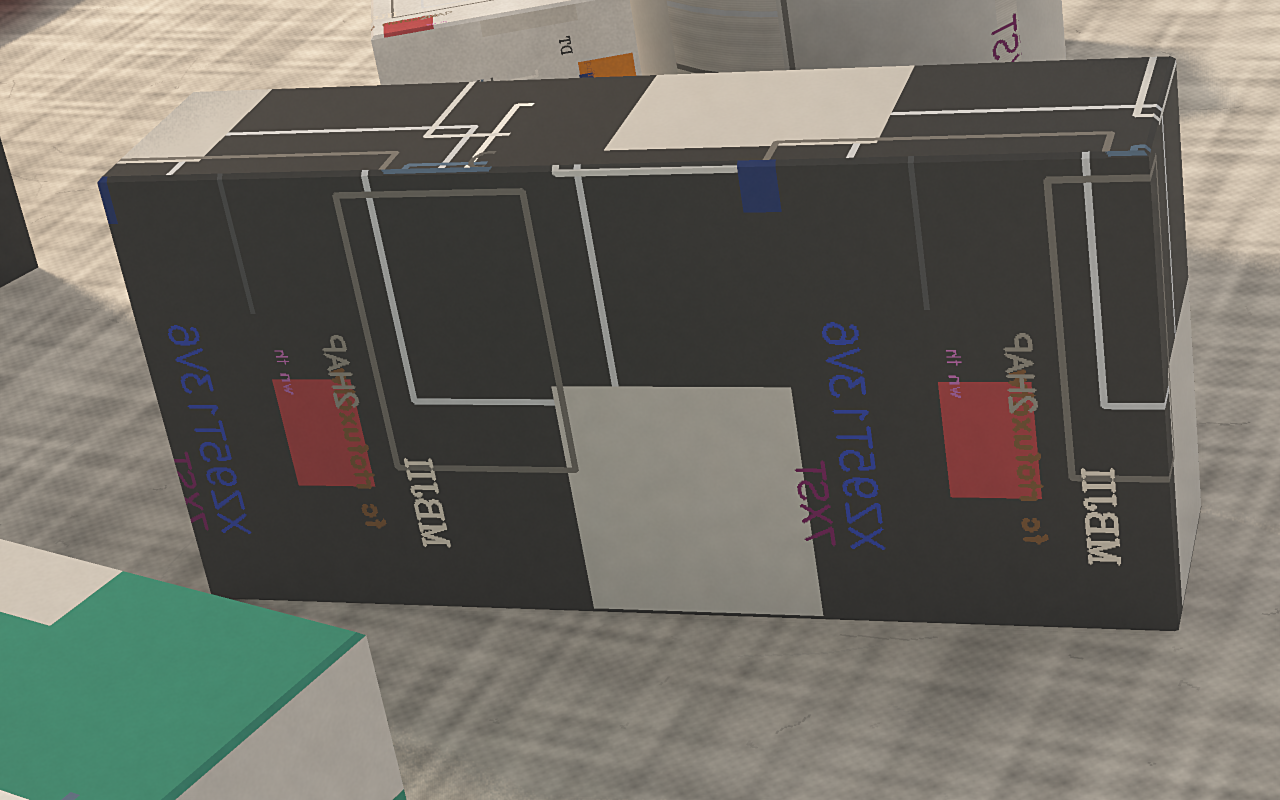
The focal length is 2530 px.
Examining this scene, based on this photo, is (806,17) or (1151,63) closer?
(1151,63)

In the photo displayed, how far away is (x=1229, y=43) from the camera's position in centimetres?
64.8

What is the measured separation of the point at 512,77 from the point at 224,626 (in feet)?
1.029

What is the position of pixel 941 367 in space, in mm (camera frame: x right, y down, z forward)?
(49, -5, 413)

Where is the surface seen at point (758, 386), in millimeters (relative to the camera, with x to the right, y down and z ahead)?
(20, -2, 425)

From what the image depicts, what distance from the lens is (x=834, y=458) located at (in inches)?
16.84

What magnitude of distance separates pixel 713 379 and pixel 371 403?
0.211 ft

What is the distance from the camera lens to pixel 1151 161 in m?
0.388

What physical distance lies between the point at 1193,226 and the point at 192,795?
0.321 metres

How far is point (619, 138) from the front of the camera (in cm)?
42.1

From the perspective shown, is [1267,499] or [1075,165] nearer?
[1075,165]

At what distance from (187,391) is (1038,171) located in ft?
0.534

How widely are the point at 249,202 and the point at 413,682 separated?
3.51 inches

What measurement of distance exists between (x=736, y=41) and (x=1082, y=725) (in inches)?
6.13

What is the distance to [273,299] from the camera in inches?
17.49

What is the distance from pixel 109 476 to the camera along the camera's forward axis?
0.534 metres

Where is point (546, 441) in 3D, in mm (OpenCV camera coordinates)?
(-16, 7, 443)

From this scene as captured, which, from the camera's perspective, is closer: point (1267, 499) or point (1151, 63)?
point (1151, 63)

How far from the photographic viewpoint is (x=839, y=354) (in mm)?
417

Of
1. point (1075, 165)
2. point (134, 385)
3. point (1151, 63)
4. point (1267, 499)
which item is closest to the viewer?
point (1075, 165)

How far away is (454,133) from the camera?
435 millimetres

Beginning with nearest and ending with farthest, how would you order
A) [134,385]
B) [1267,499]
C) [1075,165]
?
1. [1075,165]
2. [1267,499]
3. [134,385]

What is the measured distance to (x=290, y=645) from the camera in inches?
12.87
